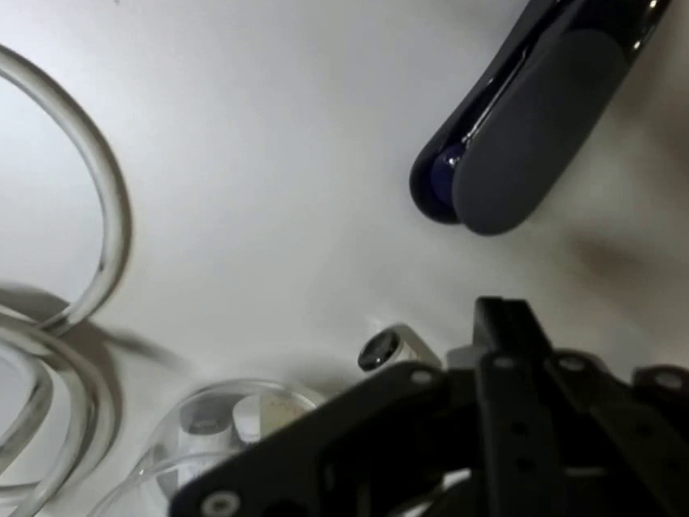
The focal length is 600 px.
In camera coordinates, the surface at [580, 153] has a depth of 26.8 cm.
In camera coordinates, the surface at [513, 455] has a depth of 8.8 cm.
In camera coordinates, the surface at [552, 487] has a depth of 8.0 cm.
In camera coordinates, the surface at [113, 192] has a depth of 25.9 cm.
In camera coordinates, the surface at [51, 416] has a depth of 29.4 cm.
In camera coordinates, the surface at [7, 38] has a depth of 24.3 cm.
